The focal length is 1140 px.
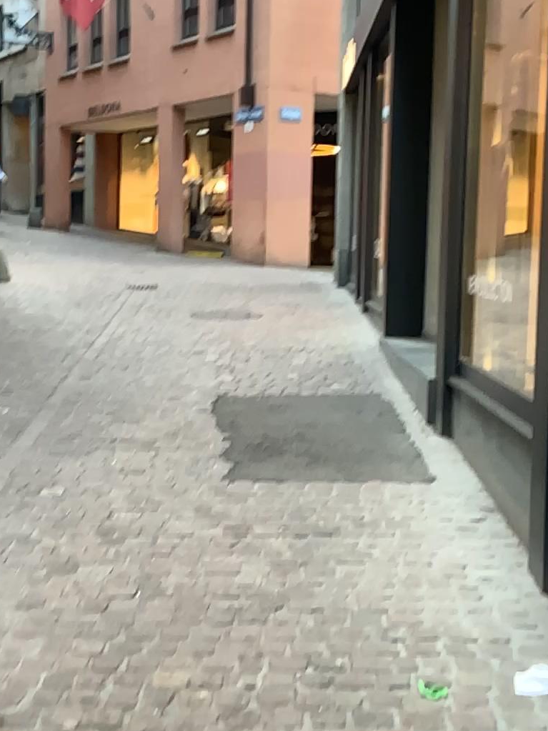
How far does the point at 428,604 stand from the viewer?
364 cm

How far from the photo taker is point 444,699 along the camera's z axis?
2.98 m

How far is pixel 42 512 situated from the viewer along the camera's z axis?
15.1ft

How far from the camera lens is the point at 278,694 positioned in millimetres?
2994

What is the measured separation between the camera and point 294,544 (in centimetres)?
422

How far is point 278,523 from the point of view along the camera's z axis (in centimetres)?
447

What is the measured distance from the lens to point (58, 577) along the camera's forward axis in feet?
12.6

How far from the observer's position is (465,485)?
5.01 meters

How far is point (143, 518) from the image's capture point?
454 centimetres
